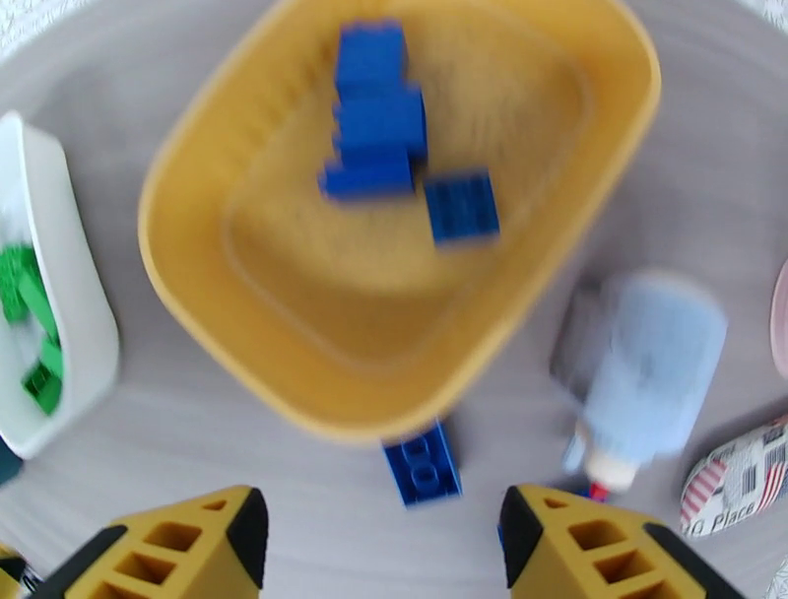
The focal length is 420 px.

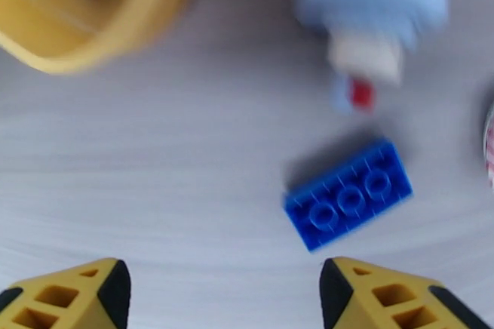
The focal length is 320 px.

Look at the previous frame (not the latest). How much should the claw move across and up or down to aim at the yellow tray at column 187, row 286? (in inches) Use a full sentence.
Lining up the fingers on the yellow tray at column 187, row 286 means moving them 3.7 inches to the left and 0.5 inches up.

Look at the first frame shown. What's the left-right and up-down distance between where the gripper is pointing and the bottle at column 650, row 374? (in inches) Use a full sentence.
Before approaching the bottle at column 650, row 374, the arm must first move 3.4 inches to the right and 0.3 inches up.

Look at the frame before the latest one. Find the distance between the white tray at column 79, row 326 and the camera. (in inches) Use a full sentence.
The picture puts the white tray at column 79, row 326 at a depth of 7.3 inches.

